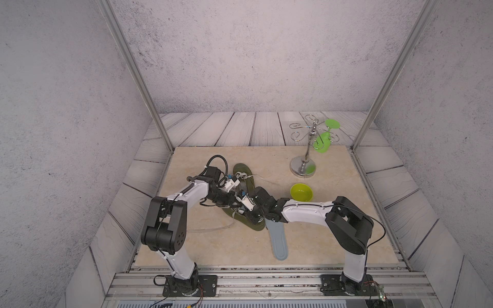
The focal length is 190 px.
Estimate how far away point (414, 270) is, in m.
0.821
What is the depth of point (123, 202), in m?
0.809
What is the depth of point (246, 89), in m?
0.985
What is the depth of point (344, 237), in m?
0.488
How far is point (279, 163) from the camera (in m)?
1.159
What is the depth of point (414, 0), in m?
0.719
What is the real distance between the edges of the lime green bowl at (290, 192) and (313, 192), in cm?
11.4
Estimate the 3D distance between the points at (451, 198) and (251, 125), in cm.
90.8
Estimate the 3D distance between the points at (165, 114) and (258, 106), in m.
0.517
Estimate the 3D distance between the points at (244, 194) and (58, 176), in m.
0.579
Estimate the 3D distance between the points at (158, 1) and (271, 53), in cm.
46.9
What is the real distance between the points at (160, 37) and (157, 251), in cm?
81.7
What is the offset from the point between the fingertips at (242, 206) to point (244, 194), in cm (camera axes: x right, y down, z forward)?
1.4, -6.8, -8.2
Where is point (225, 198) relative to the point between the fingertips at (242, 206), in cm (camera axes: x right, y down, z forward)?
-6.6, -5.0, -7.3
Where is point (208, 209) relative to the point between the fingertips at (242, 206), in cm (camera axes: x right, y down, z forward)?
-17.3, 3.6, 8.5
